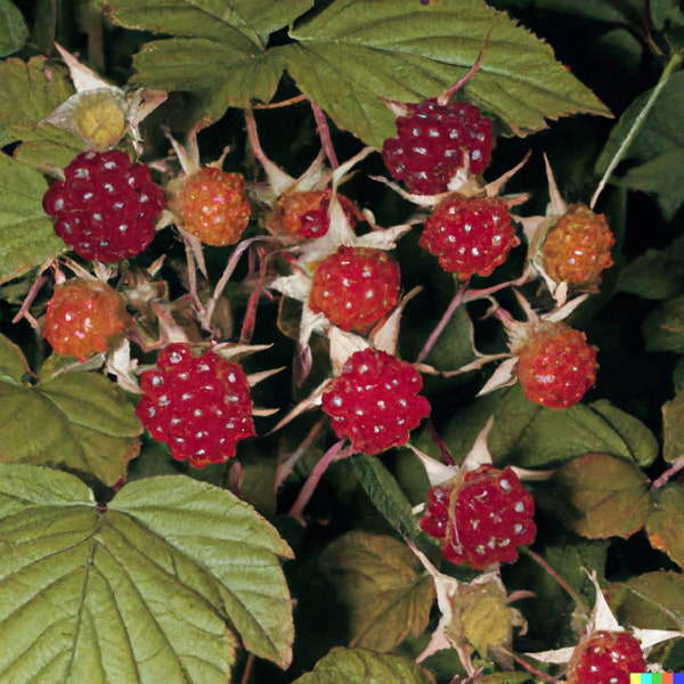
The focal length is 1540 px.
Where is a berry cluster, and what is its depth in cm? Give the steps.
Location: (105, 205)
Opposite edges: (49, 187), (154, 221)
Span in the image = √((154 - 49)² + (221 - 187)²) = 110 px
Physical span ≈ 1.3 cm
Depth = focal length × physical span / span in the image = 1540 × 1.3 / 110 = 18.2 cm
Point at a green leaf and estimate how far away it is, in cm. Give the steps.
Location: (550, 431)
Opposite edges: (447, 426), (654, 438)
Span in the image = √((654 - 447)² + (438 - 426)²) = 207 px
Physical span ≈ 2.9 cm
Depth = focal length × physical span / span in the image = 1540 × 2.9 / 207 = 21.6 cm
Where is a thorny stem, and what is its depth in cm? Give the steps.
Location: (637, 124)
Opposite edges: (589, 208), (680, 53)
Span in the image = √((680 - 589)² + (208 - 53)²) = 180 px
Physical span ≈ 2.4 cm
Depth = focal length × physical span / span in the image = 1540 × 2.4 / 180 = 20.5 cm
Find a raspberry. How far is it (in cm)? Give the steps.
Location: (196, 405)
Opposite edges: (160, 355), (234, 455)
Span in the image = √((234 - 160)² + (455 - 355)²) = 124 px
Physical span ≈ 1.5 cm
Depth = focal length × physical span / span in the image = 1540 × 1.5 / 124 = 18.6 cm
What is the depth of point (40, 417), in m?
0.192
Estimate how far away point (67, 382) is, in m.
0.193
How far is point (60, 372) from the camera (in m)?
0.192
